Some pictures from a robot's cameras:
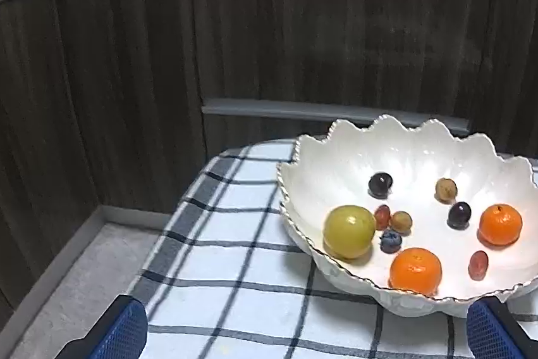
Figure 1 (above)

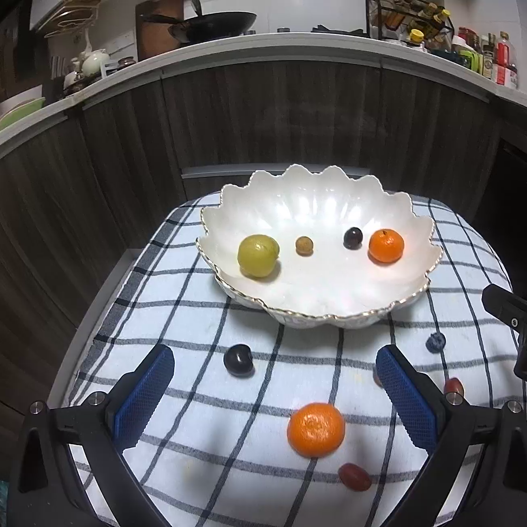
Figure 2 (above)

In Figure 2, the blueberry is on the right.
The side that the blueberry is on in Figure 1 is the right.
